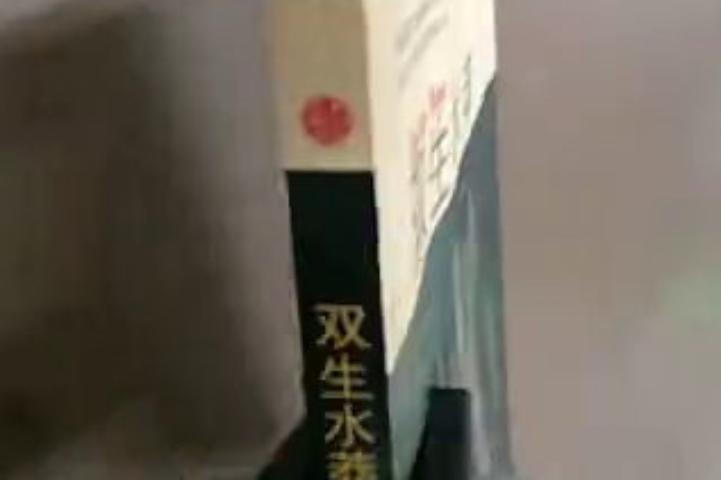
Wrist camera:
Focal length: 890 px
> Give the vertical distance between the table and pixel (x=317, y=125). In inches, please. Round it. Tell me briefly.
It's 6in up.
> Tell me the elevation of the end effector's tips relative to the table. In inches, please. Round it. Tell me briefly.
I'd estimate 5in.
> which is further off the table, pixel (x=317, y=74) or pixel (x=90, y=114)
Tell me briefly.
Pixel (x=317, y=74) is higher.
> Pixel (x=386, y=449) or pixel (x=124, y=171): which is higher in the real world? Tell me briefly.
It's pixel (x=386, y=449).
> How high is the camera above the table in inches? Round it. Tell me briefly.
The camera is at 9in.
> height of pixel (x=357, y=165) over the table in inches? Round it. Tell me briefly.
Its height is 6in.
